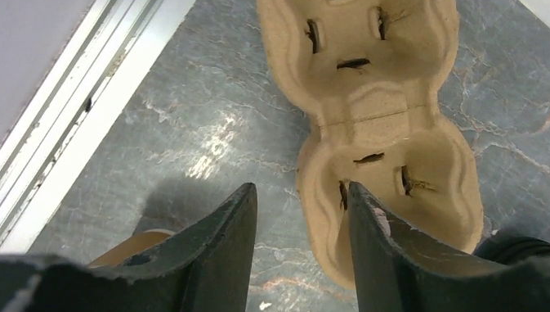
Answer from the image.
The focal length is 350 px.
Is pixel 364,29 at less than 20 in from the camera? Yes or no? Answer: Yes
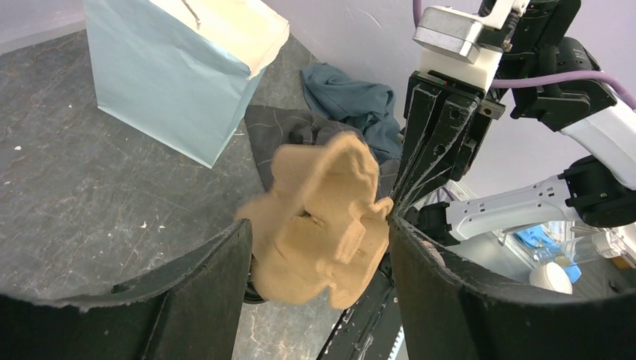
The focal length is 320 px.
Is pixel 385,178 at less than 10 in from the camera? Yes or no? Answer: No
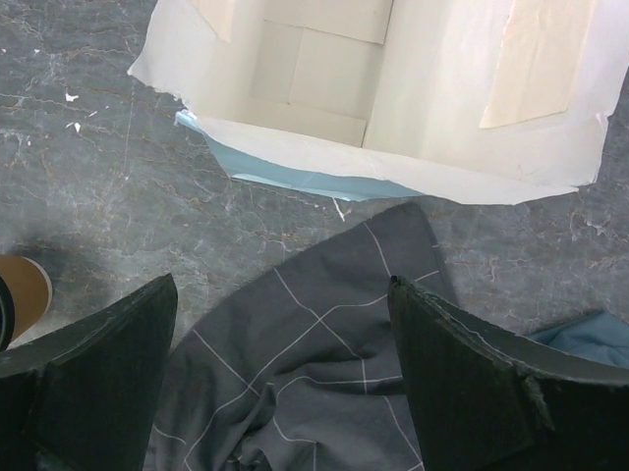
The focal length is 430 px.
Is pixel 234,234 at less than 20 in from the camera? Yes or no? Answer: Yes
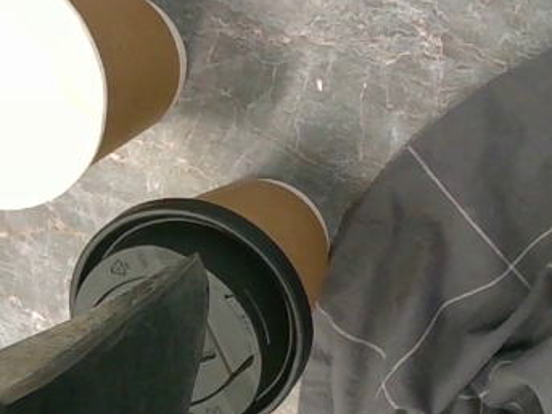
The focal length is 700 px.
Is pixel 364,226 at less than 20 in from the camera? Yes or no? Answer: Yes
